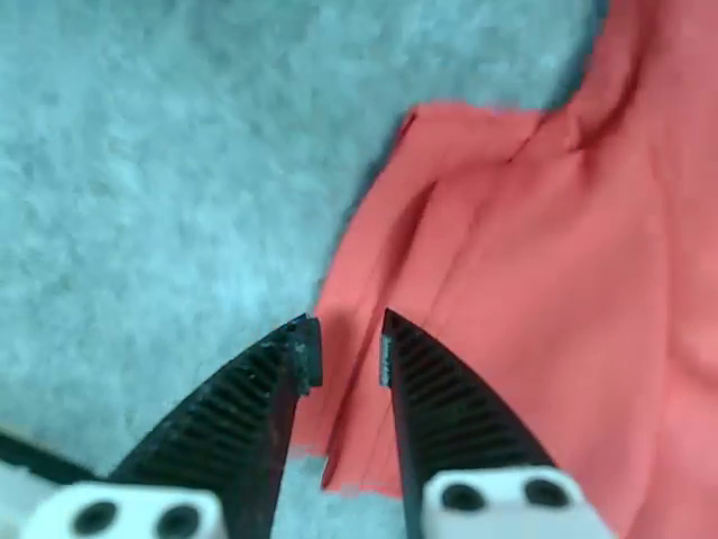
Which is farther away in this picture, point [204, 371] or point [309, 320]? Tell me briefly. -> point [204, 371]
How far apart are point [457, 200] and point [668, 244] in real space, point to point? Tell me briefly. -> They're about 52 mm apart.
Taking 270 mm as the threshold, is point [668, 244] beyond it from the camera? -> No.
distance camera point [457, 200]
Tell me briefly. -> Roughly 123 mm.
